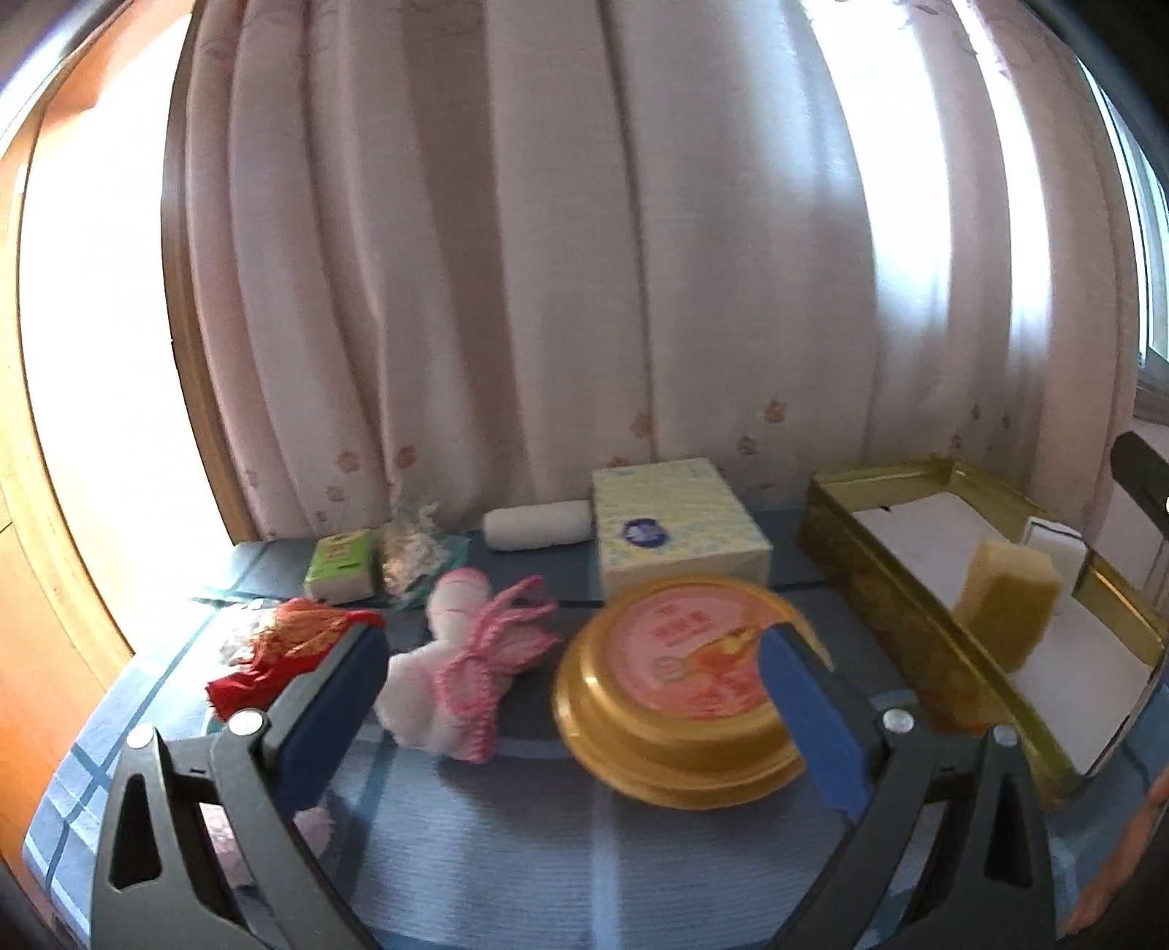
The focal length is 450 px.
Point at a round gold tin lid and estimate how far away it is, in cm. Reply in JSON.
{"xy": [679, 688], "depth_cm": 15.0}
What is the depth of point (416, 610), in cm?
28.0
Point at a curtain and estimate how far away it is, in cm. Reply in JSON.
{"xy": [584, 256], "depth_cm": 26.4}
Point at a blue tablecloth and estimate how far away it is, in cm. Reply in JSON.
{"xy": [511, 840], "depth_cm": 14.1}
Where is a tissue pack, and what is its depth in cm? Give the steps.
Pixel: (675, 533)
Edge pixels: (595, 534), (754, 520)
Span in pixels = sqrt((754 - 595)**2 + (534 - 520)**2) = 160 px
Real span ~ 9.4 cm
Distance from the camera = focal length * real span / span in pixels = 450 * 9.4 / 160 = 26.4 cm
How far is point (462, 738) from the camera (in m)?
0.167
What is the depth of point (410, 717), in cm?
16.6
